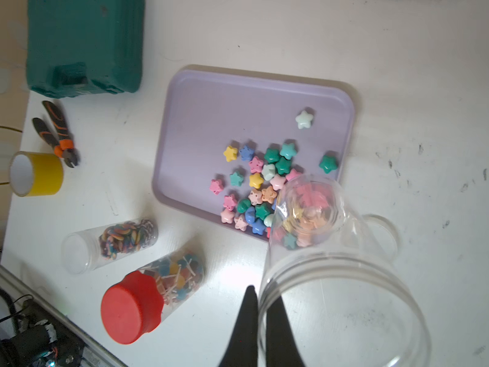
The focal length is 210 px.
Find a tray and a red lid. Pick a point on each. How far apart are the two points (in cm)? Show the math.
Tray: pixel (222, 110), depth ≈ 34.5 cm
Red lid: pixel (132, 303), depth ≈ 23.9 cm
Difference across the image ≈ 25.9 cm
Depth difference = 34.5 - 23.9 = 10.6 cm
Distance = sqrt(difference across the image^2 + depth difference^2) = sqrt(25.9^2 + 10.6^2) = 28.0 cm
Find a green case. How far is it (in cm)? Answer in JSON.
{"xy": [85, 38], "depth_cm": 37.4}
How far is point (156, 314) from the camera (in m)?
0.25
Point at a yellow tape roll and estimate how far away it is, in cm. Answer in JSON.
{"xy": [36, 172], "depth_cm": 43.8}
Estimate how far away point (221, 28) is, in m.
0.35
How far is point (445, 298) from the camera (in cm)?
25.2
